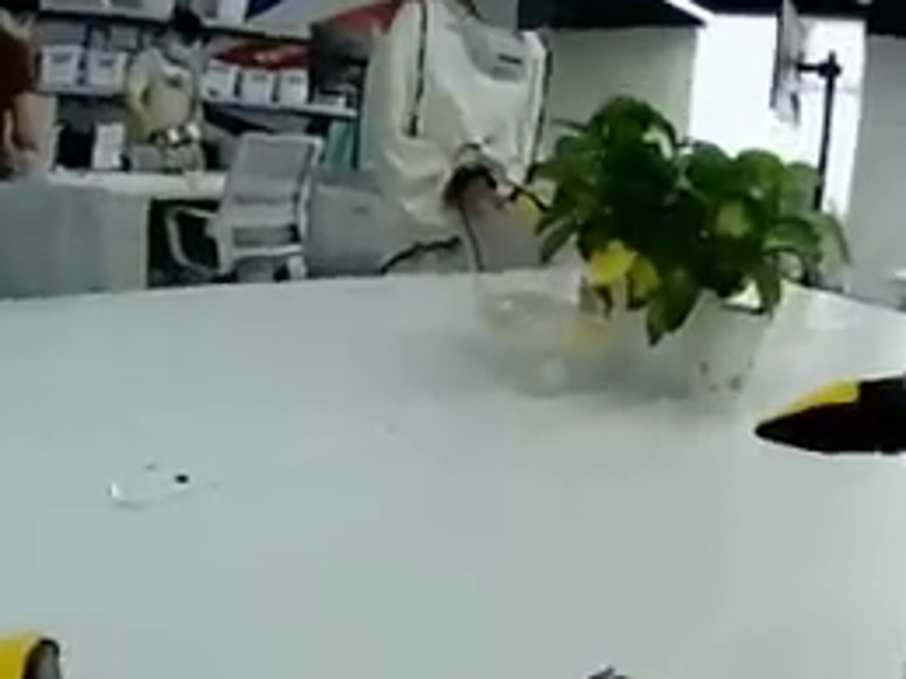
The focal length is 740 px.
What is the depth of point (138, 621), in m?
0.334
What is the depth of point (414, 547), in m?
0.459
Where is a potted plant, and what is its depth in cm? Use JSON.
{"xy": [694, 232], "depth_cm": 78.3}
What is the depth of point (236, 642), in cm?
33.7
